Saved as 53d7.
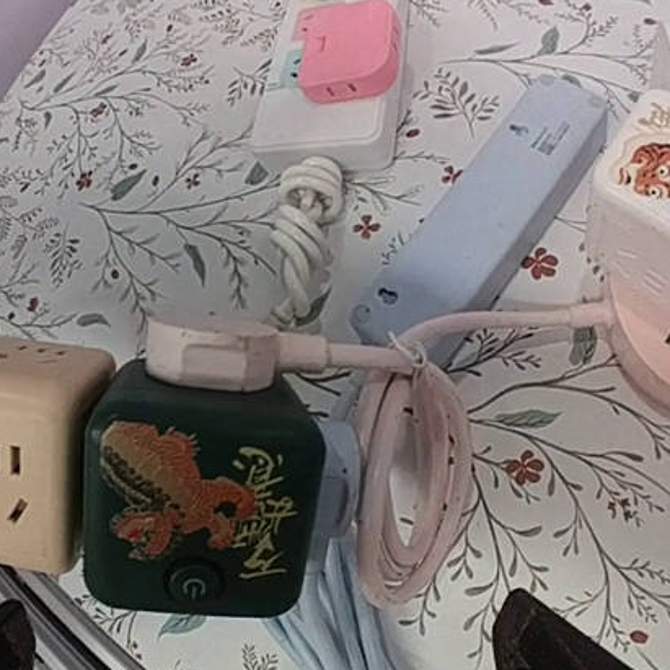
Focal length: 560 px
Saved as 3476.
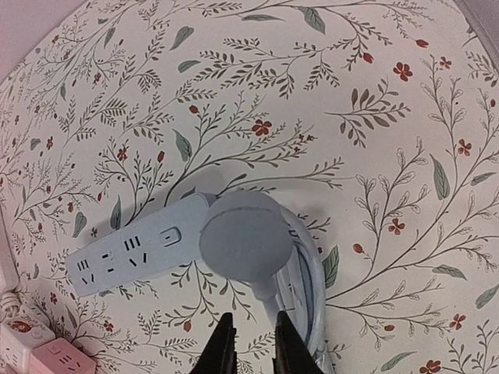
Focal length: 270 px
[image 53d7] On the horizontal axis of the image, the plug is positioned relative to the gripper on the left.
